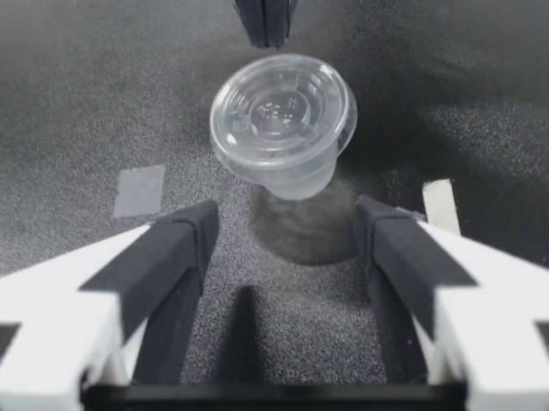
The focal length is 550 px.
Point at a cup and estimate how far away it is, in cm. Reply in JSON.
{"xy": [281, 120], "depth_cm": 16.0}
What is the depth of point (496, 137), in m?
0.184
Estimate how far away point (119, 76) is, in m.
0.240
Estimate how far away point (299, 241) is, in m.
0.181
